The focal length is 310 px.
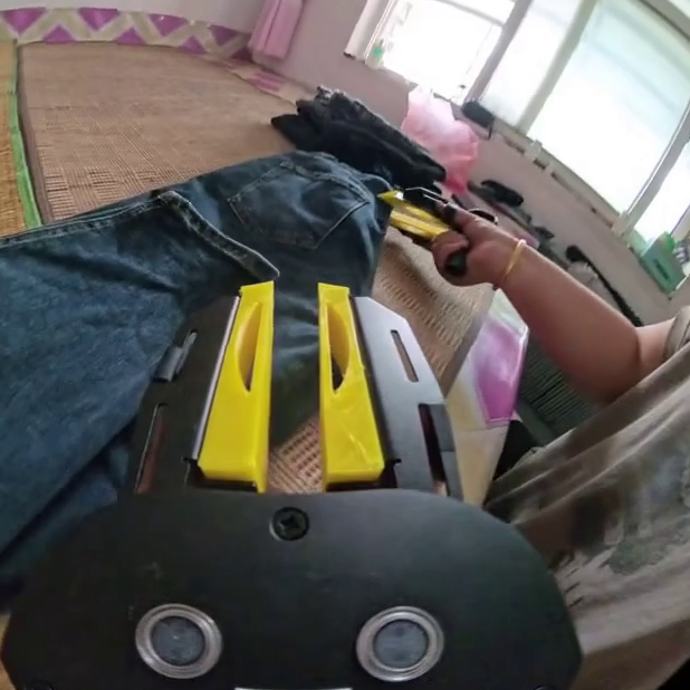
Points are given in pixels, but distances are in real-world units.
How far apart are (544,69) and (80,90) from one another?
2390 millimetres

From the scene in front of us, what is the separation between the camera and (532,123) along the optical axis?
1476 mm

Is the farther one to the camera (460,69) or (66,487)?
(460,69)

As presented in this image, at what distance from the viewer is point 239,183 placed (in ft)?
1.711

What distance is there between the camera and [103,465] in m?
0.228

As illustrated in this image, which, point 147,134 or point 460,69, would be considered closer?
point 147,134

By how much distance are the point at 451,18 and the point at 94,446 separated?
266.0cm

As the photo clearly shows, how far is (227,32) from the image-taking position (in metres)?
1.518

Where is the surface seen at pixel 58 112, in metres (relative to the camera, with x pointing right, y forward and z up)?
(-0.729, 0.426, 0.564)

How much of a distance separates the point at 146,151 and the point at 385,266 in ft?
1.974

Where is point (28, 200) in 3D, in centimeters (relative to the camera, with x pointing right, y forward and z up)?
(-50.3, 29.6, 20.5)

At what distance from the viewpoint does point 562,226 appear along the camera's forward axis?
168.9cm

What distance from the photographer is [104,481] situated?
0.726 ft

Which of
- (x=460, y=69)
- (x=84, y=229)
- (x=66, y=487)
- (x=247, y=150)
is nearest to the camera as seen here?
(x=66, y=487)

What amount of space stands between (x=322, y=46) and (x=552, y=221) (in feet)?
6.748

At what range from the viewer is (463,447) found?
0.511 meters

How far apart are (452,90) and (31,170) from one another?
7.560 feet

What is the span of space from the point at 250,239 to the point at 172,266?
0.155 meters

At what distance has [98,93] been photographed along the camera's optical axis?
559 millimetres

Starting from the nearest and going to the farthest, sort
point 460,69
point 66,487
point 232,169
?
point 66,487 < point 232,169 < point 460,69

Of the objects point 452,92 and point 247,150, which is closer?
point 247,150

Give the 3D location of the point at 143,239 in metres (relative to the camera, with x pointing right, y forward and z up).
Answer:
(-0.280, 0.362, 0.139)

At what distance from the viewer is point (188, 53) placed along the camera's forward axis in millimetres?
1325
